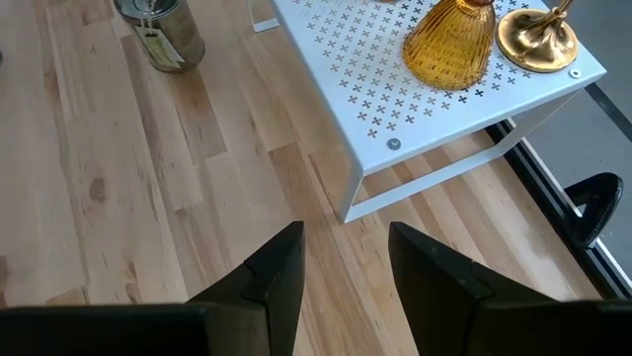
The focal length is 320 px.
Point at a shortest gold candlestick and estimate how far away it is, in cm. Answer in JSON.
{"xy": [538, 44], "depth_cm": 25.9}
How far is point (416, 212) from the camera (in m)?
0.377
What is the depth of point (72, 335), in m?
0.035
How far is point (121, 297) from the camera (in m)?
0.327
